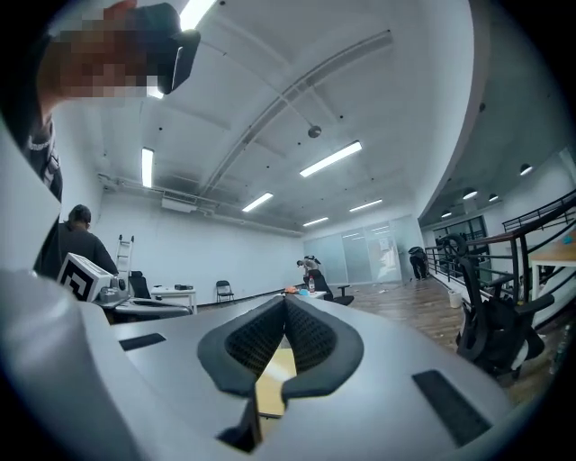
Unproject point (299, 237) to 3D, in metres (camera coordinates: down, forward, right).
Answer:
(0.519, 7.434, 0.697)

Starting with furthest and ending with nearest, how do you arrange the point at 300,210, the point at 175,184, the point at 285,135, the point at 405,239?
the point at 300,210 → the point at 405,239 → the point at 175,184 → the point at 285,135

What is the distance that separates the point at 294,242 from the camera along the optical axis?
7077mm

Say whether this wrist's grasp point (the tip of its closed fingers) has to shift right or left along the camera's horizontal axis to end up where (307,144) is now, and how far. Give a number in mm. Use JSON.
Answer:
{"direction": "right", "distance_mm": 483}

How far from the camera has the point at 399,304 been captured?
7.052 feet

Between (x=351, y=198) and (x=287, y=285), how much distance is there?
485.1cm

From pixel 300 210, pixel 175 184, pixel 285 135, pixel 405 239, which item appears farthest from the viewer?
pixel 300 210

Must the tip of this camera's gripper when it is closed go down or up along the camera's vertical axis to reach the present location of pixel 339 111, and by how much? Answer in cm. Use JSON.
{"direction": "up", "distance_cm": 224.7}

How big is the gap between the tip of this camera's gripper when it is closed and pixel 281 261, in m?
6.157

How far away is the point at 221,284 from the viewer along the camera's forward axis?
391.5 cm

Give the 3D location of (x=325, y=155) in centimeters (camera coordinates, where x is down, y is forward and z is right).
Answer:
(-185.9, 318.3, 99.4)

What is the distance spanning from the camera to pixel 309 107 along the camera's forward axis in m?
1.950

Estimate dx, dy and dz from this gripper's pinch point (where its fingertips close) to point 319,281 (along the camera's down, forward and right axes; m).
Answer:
(1.020, 2.476, 0.675)

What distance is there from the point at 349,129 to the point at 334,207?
13.590ft

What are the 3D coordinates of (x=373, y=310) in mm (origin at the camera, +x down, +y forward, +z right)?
(1703, 2280, 1805)

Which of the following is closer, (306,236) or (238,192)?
(238,192)

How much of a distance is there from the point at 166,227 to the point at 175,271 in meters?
1.305

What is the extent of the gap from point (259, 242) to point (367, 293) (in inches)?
169.67

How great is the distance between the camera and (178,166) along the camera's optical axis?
2.590 m

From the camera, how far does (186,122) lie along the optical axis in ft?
5.489

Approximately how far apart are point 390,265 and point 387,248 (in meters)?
0.667

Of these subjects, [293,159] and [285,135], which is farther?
[293,159]

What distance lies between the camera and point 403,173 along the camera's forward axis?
12.511ft

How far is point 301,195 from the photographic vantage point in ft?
17.029

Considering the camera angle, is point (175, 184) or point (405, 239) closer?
point (175, 184)

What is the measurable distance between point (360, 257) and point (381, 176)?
3.274 m

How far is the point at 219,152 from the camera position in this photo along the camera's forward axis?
2.529 meters
